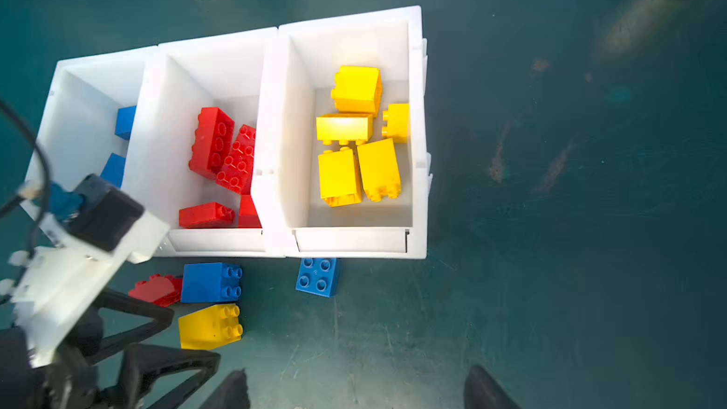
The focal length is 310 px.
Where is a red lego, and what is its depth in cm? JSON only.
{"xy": [156, 287], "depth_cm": 29.0}
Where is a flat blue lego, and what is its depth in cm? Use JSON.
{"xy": [317, 276], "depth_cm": 27.6}
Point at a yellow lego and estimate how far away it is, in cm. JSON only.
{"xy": [210, 327], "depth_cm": 27.2}
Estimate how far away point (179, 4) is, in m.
0.416
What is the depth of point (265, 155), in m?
0.245
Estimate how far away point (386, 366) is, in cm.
26.5
